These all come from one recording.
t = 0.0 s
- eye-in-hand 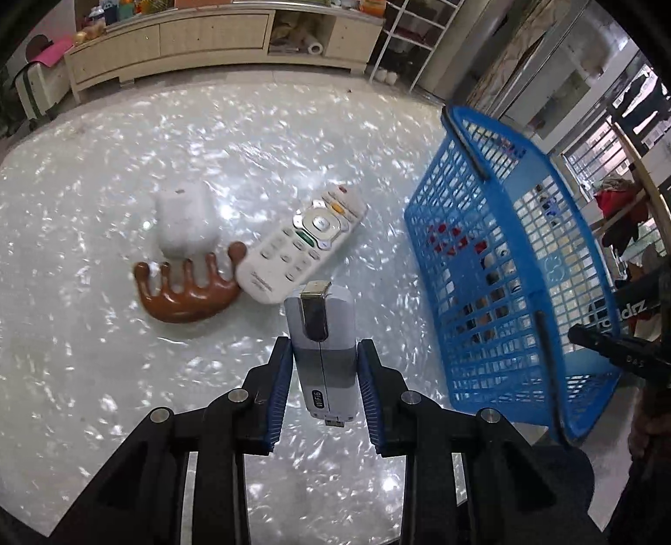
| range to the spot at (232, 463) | 49 mm |
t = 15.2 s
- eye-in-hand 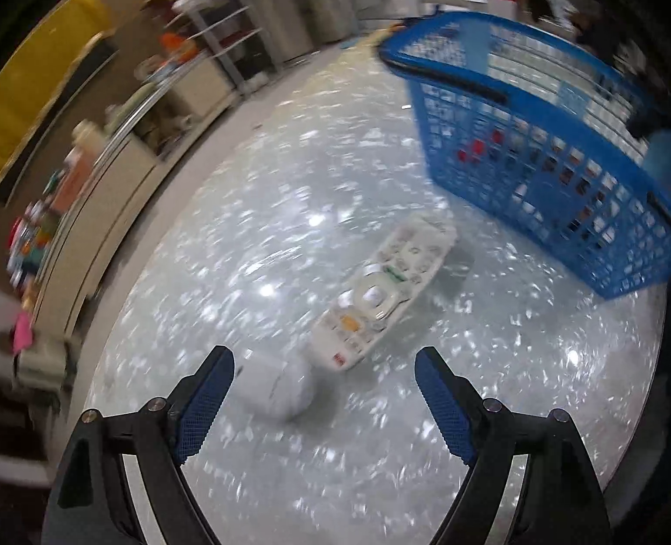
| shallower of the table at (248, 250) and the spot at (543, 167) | the spot at (543, 167) |
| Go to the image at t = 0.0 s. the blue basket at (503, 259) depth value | 158 mm |
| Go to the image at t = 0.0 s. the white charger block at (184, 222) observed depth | 188 mm |
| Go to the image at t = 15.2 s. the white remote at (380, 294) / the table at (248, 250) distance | 149 mm |
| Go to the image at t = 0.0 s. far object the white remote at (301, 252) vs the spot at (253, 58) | the spot at (253, 58) |
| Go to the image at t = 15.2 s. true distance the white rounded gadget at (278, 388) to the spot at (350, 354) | 56 mm |
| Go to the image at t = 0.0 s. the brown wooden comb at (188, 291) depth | 179 mm |
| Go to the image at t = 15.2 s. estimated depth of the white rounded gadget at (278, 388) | 171 mm |
